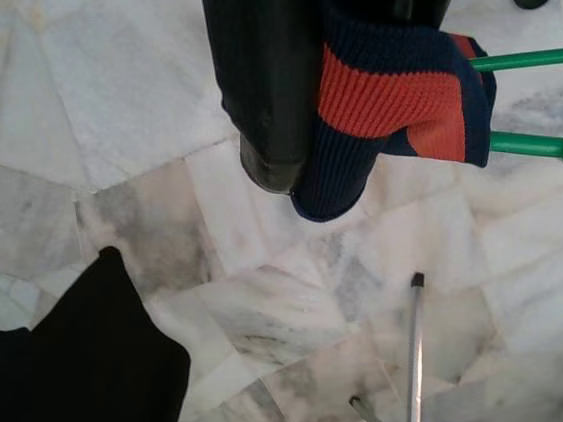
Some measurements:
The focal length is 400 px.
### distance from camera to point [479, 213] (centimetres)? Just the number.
83

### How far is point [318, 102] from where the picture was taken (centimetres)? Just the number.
6

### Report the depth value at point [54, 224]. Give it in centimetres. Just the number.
93

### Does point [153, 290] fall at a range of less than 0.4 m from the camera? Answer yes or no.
No.

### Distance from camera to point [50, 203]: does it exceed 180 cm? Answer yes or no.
No.

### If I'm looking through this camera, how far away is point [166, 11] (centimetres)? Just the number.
73

